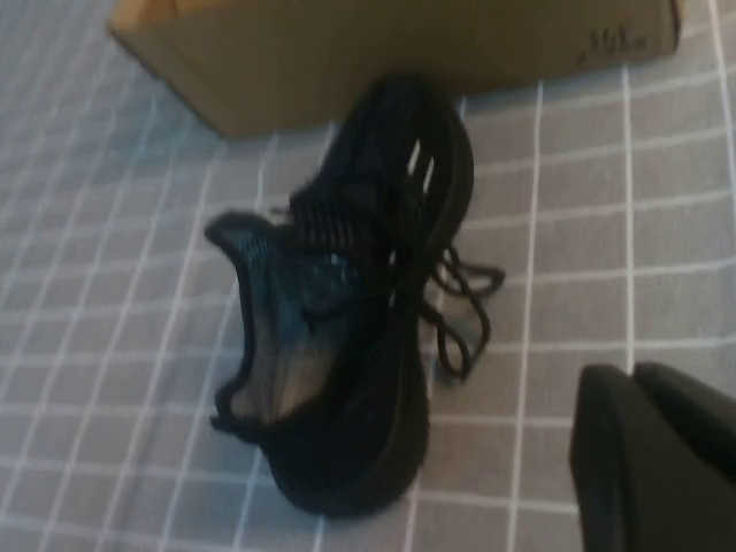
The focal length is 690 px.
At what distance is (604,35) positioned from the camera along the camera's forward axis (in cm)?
37.0

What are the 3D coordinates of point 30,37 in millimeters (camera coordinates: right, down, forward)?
(-366, -275, 778)

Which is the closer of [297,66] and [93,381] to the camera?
[297,66]

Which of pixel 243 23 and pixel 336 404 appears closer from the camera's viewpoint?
pixel 336 404

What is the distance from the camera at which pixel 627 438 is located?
0.091m

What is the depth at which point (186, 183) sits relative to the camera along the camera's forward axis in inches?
20.54

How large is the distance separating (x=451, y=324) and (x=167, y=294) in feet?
0.688

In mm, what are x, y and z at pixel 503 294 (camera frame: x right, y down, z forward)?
(75, 6, 359)

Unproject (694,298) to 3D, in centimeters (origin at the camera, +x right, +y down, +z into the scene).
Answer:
(15.1, 0.7, 31.4)

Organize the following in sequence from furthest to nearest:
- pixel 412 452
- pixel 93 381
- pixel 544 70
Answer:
pixel 93 381 → pixel 544 70 → pixel 412 452

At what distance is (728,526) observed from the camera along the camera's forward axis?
71 millimetres

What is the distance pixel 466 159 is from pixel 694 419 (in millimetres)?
313

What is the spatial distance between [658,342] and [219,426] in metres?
0.228

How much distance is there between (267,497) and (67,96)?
48.4cm

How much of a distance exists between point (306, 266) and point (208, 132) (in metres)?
0.232

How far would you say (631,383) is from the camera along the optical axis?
10.6cm

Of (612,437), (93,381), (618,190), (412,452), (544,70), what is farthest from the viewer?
(93,381)

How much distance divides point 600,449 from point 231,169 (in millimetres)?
435

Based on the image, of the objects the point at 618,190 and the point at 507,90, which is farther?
the point at 507,90

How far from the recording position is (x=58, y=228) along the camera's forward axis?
22.45 inches

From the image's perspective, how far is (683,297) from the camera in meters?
0.317

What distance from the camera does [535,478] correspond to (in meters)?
0.310

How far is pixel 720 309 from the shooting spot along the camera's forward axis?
30.5cm
